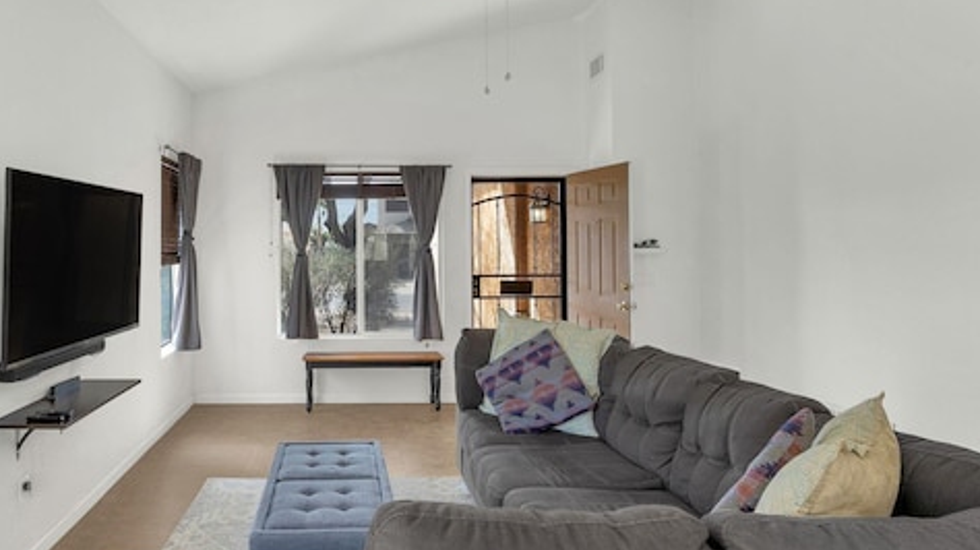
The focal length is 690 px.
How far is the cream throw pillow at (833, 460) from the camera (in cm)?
138.7
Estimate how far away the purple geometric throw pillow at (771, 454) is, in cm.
171.9
